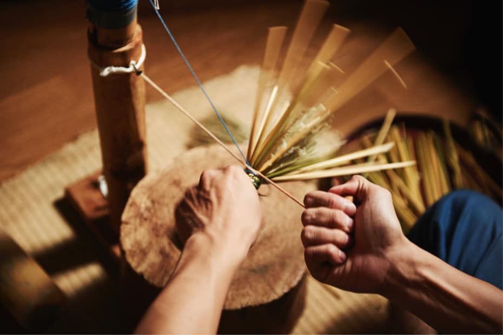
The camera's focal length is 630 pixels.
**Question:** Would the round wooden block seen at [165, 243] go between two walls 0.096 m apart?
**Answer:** No.

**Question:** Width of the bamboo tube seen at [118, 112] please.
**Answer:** roughly 0.075 m

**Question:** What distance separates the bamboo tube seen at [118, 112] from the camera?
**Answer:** Its depth is about 0.971 m.

